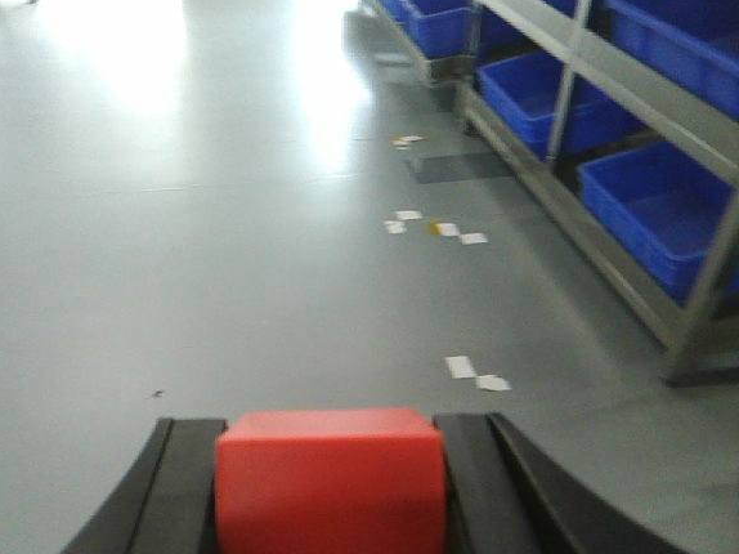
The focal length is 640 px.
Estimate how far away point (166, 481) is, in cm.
9.7
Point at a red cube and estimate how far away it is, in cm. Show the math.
Position in the image: (331, 494)
Endpoints: (216, 512), (444, 512)
Size in the image = 444 - 216 = 228 px
Actual size ≈ 3.4 cm
Depth = focal length · actual size / size in the image = 640 · 3.4 / 228 = 9.5 cm
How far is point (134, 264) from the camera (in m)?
1.772
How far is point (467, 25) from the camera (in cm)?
232.1
